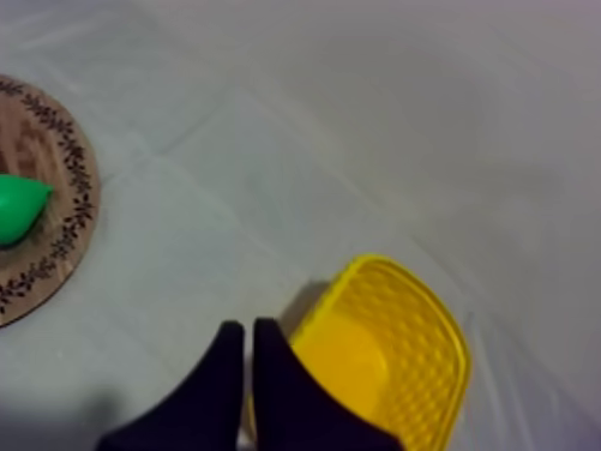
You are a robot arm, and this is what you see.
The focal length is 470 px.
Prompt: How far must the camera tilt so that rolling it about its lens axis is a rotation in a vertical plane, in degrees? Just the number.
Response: 46

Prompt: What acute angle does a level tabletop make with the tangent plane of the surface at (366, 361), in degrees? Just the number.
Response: 4

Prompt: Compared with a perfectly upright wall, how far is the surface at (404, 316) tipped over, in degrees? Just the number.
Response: 6

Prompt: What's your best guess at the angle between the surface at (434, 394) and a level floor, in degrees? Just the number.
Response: 72

